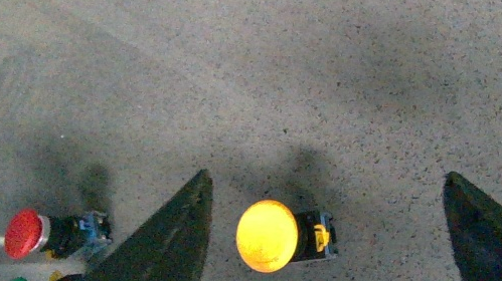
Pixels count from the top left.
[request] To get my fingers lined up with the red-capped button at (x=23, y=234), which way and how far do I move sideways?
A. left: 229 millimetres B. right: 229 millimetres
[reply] A. left: 229 millimetres
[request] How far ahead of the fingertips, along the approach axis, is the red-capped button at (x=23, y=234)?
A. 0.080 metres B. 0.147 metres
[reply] B. 0.147 metres
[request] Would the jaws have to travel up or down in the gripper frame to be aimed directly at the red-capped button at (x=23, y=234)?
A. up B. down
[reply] B. down
